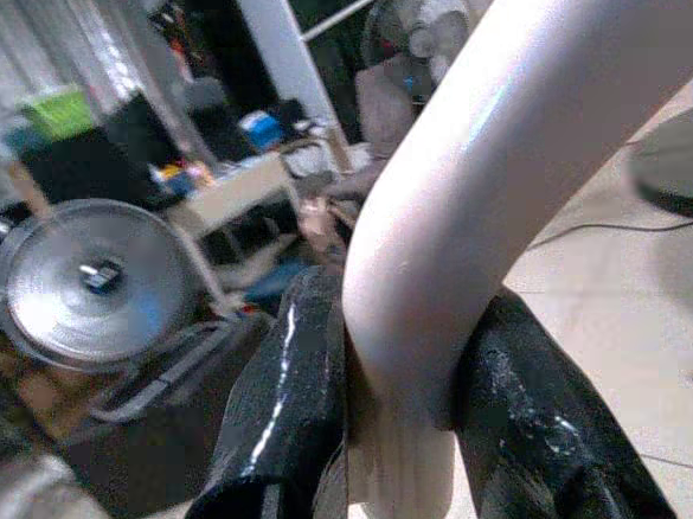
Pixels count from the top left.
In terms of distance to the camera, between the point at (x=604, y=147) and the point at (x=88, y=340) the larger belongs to the point at (x=88, y=340).
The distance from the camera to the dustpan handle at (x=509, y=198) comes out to 0.06m.
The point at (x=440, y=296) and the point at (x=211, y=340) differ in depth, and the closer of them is the point at (x=440, y=296).
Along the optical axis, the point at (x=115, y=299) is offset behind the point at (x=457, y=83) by 1.08m.
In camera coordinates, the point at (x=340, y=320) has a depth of 0.07m.
